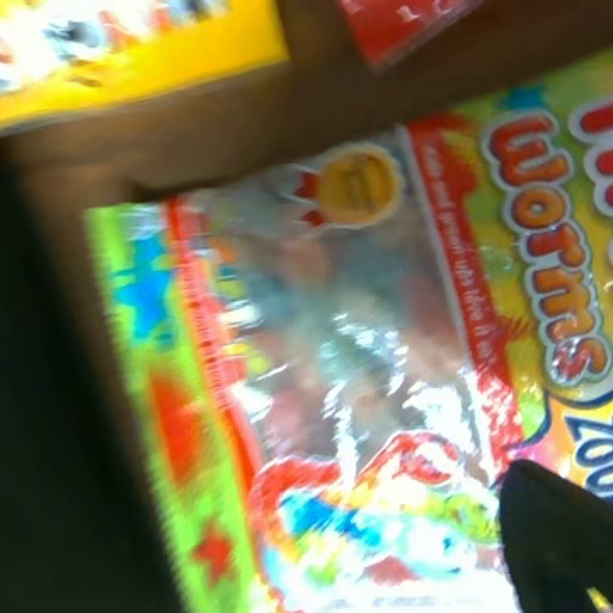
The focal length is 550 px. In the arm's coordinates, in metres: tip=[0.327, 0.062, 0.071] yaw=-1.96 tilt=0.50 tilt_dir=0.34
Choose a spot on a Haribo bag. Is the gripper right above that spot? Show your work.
Haribo bag: at (470, 297)
Where the gripper would land: (311, 415)
Error right in the image ≈ 0.040 m
Error up in the image ≈ 0.034 m
Image right, in the arm's axes = (cos(yaw), sin(yaw)) = (cos(-1.96), sin(-1.96)) = (-0.379, -0.925)
Image up, in the arm's axes = (-sin(yaw), cos(yaw)) = (0.925, -0.379)
Move = error right × image right + error up × image up = 0.040 × (-0.379, -0.925) + 0.034 × (0.925, -0.379) = (0.016, -0.050) m
New position = tip + move = (0.327, 0.062) + (0.016, -0.050) = (0.343, 0.012) m
Length of the move = √(0.016² + (-0.050)²) = 0.052 m
Lined up (within 0.02 m)? 0.052 ≥ 0.02, so no
